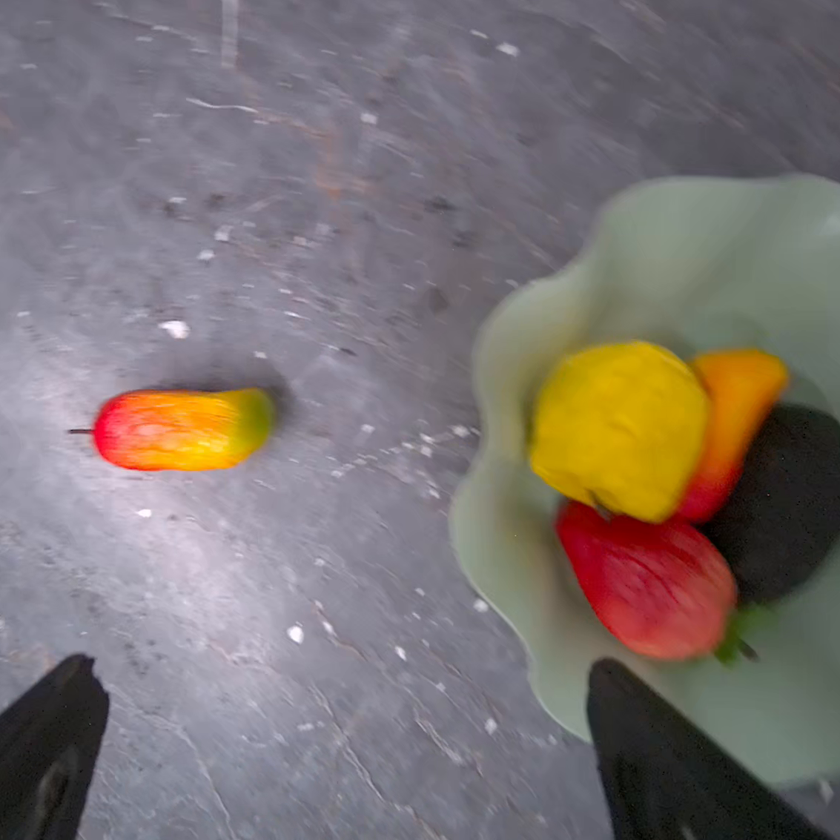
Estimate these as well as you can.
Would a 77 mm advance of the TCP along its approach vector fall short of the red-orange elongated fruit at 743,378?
Yes.
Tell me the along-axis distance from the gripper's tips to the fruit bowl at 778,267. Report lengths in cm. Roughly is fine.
The gripper's remaining advance to be level with the fruit bowl at 778,267 is 14 cm.
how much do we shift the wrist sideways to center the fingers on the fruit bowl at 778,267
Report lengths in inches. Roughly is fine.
The side-to-side move that centers the gripper on the fruit bowl at 778,267 is 7 in right.
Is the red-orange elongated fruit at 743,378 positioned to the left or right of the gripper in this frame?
Relative to my fingers, the red-orange elongated fruit at 743,378 is on my right.
